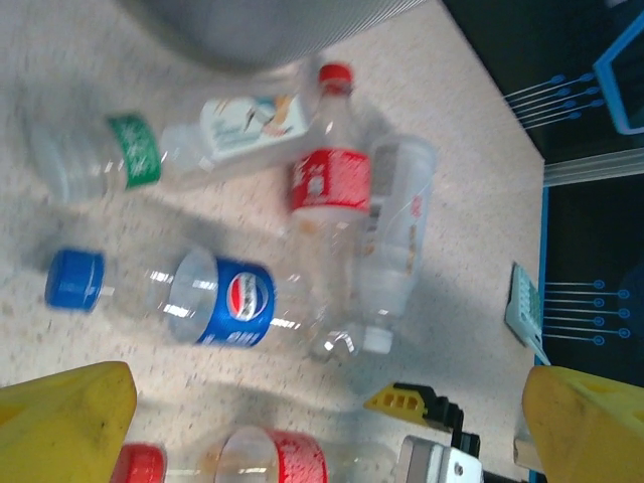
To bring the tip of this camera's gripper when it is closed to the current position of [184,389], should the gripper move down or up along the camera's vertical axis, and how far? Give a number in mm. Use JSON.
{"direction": "down", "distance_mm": 64}

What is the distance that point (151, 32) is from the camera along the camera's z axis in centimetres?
25.5

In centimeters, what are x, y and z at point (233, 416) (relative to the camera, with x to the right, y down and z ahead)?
(-6.3, 12.6, 28.1)

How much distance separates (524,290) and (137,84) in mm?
660

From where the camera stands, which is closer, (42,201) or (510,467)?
(42,201)

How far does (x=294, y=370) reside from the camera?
324mm

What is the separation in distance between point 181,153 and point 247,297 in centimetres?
8.7

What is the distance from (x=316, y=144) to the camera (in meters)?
0.306

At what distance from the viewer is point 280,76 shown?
332 mm

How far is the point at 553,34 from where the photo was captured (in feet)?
1.894

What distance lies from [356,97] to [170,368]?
1.012 ft

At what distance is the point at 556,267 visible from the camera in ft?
2.721

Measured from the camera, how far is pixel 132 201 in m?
0.241

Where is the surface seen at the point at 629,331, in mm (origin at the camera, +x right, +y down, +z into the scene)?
(562, 166, 708)

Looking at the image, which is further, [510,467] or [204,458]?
[510,467]

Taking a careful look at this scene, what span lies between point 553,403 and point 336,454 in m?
0.315

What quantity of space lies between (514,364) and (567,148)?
47.0cm

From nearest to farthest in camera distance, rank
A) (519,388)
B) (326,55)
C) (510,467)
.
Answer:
(326,55) < (510,467) < (519,388)

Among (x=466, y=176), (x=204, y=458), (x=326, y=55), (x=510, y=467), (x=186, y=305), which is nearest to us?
(x=186, y=305)

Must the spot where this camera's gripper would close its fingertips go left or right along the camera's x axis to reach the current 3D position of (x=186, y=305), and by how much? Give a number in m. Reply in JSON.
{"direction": "left", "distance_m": 0.072}

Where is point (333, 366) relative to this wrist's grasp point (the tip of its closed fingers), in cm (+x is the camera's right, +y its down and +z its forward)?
(0.9, 8.0, 26.4)

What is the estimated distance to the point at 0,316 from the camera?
0.633 feet

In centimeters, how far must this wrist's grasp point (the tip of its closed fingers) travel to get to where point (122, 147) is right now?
16.4

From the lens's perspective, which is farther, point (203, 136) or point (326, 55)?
point (326, 55)

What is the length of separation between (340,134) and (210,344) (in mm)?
186

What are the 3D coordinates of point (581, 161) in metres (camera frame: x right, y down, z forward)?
(0.558, -0.171, 0.835)

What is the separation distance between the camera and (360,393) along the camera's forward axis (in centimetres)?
38.0
